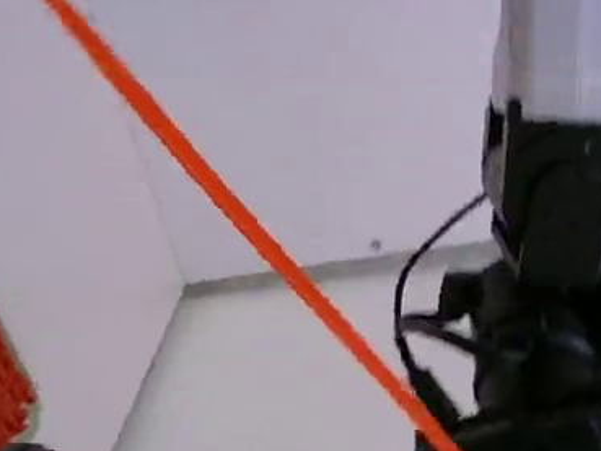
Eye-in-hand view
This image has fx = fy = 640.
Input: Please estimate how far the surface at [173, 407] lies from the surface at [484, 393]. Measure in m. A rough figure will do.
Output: 0.58 m
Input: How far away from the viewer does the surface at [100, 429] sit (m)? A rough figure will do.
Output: 0.69 m
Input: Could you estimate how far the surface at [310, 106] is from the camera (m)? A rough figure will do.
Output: 0.85 m
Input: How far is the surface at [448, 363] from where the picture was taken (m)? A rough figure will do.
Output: 0.76 m
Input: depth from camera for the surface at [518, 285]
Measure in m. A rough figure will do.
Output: 0.30 m
